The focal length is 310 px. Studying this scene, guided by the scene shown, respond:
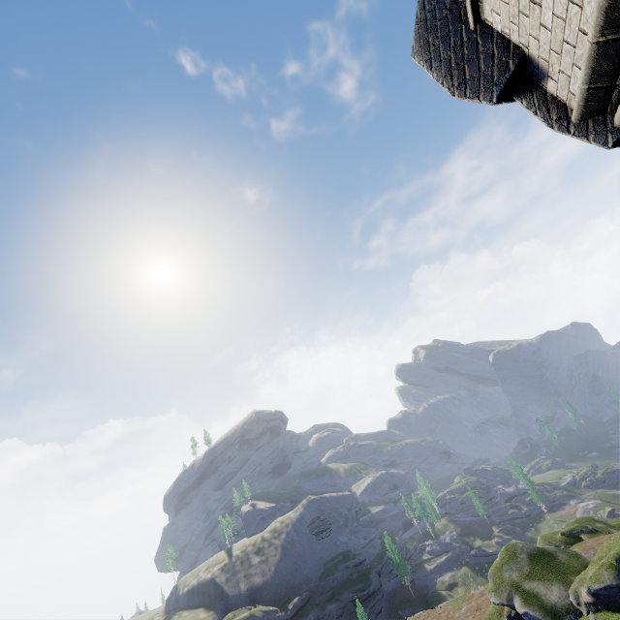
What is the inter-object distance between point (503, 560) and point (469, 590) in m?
68.0

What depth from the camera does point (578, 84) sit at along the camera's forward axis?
2932mm

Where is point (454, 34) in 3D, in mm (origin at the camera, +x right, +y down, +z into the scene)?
(1880, -3577, 4023)

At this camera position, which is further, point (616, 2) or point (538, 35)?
point (538, 35)

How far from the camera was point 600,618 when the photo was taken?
2320 centimetres

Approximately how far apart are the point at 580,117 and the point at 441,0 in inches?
96.4

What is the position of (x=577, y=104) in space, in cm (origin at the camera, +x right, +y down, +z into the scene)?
(269, -207, 311)

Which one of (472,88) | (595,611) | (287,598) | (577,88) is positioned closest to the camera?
(577,88)

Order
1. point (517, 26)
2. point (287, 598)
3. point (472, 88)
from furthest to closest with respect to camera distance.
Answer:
1. point (287, 598)
2. point (472, 88)
3. point (517, 26)

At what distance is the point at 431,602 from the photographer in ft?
256

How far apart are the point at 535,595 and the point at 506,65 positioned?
40.5 metres

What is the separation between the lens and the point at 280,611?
243 feet

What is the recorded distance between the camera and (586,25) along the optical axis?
252 cm

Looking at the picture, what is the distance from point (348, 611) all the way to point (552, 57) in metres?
108

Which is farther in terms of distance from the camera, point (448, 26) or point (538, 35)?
point (448, 26)

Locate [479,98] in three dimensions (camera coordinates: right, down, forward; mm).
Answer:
(2175, -2723, 3988)

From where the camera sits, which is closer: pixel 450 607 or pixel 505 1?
pixel 505 1

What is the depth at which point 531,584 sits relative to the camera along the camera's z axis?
2800 centimetres

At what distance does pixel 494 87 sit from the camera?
12.4 feet

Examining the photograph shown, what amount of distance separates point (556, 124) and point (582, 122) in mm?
266

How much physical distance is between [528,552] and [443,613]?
1933 centimetres

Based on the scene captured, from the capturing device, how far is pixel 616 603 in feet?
76.5

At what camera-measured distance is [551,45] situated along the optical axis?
9.80ft
